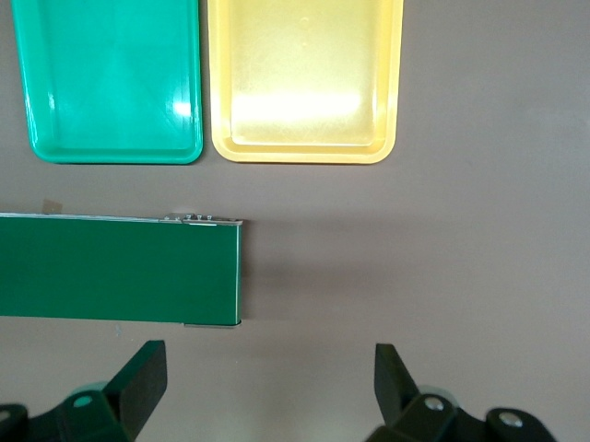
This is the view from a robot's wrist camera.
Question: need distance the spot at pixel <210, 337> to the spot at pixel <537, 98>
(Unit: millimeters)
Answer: 633

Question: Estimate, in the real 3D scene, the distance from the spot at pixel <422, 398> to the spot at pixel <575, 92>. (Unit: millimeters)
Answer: 611

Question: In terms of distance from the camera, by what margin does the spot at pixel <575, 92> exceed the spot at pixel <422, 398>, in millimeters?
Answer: 416

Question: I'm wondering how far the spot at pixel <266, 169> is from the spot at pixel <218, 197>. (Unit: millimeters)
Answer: 86

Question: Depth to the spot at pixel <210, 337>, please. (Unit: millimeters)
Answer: 595

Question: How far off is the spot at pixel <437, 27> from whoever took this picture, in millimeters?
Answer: 507

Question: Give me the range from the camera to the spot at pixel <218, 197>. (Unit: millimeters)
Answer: 553

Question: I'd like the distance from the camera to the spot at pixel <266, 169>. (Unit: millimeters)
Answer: 545

